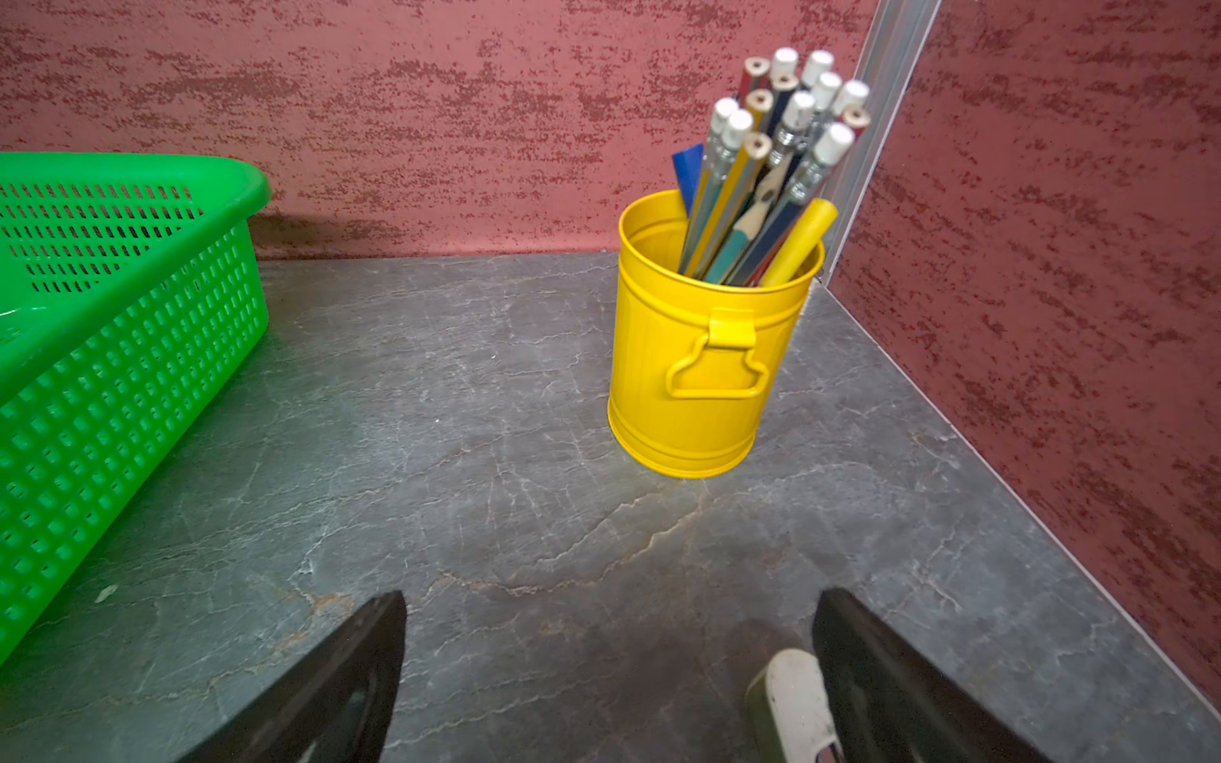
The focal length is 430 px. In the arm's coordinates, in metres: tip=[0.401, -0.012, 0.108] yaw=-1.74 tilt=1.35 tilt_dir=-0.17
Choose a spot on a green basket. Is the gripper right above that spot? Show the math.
Green basket: pixel (133, 308)
Spot straight below the gripper: (600, 743)
Offset right in the picture ≈ -0.213 m
Offset up in the picture ≈ 0.122 m
Picture right, in the arm's axes = (cos(yaw), sin(yaw)) = (cos(-1.74), sin(-1.74)) = (-0.168, -0.986)
Picture up, in the arm's axes = (-sin(yaw), cos(yaw)) = (0.986, -0.168)
Move = offset right * picture right + offset up * picture up = -0.213 * (-0.168, -0.986) + 0.122 * (0.986, -0.168) = (0.156, 0.190) m
Goal = tip + move = (0.401, -0.012) + (0.156, 0.190) = (0.557, 0.178) m
Distance to move = sqrt(0.156^2 + 0.190^2) = 0.246 m
Lined up (within 0.02 m)? 0.246 >= 0.02, so no
